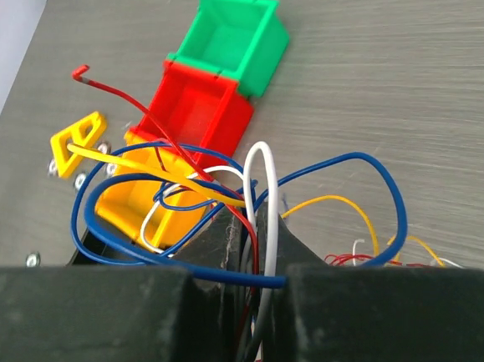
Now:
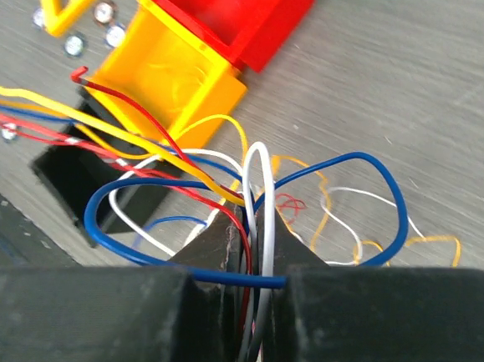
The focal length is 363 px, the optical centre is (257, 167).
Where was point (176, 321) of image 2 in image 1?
on the gripper
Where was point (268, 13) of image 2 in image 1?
[217, 126]
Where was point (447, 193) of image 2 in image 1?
[382, 227]
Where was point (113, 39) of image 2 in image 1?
[110, 169]
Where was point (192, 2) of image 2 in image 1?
[167, 130]
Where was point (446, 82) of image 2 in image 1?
[358, 144]
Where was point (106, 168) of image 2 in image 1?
hidden
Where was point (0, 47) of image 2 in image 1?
[21, 195]
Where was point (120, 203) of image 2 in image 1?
hidden
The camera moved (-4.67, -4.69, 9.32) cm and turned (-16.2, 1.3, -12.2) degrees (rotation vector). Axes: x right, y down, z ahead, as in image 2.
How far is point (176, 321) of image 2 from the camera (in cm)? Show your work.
Match in image 1: it moves with the camera, so can't triangulate
Depth ≈ 3.3 cm
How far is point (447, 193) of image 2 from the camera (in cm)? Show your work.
Match in image 1: (382, 227)
Lens distortion: small
Corrected for the turn = (382, 227) rotated by (16.2, -1.3, 12.2) degrees = (367, 148)
Parallax in x = 367 - 447 = -80 px
Pixels from centre = 367 - 257 = 110 px
Depth = (focal length * move right - pixels from centre * move ahead) / parallax = (363 * (-4.67) - 110 * 9.32) / (-80) = (-1695.21 - 1025.2) / (-80) = -2720.41 / (-80) = 34.0 cm
